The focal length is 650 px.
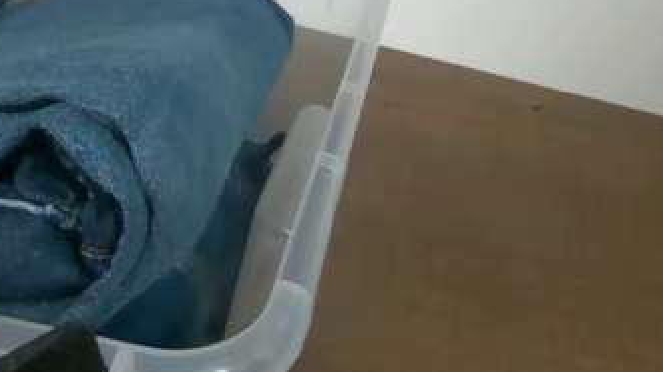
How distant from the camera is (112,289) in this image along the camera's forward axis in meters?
0.171

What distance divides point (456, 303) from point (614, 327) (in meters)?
0.093

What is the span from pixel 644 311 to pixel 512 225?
0.311ft

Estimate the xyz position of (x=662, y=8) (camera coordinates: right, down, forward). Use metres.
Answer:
(0.307, -0.163, 0.554)

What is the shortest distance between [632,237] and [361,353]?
22.8 centimetres

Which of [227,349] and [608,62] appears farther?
[608,62]

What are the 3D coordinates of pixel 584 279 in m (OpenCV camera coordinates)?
(0.156, 0.058, 0.388)

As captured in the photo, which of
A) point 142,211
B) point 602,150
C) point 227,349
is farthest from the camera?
point 602,150

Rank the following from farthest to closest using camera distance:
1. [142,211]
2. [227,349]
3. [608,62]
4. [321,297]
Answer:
[608,62] → [321,297] → [142,211] → [227,349]

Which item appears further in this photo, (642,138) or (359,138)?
(642,138)

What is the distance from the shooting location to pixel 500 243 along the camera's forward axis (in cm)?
40.2

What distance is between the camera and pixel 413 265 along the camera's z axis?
37.4 centimetres

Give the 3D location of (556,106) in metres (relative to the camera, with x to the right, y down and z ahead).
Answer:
(0.212, -0.074, 0.584)

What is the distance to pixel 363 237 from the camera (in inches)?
15.22

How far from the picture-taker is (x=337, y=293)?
0.348 metres

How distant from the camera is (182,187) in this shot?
7.25 inches

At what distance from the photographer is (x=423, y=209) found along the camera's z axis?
0.418 metres

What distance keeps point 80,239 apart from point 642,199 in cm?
42.3

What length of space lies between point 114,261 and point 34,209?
0.087 feet

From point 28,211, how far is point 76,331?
9.7cm

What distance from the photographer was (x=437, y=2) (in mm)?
596

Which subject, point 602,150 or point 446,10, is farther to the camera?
point 446,10

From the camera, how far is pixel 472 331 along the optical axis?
0.340m
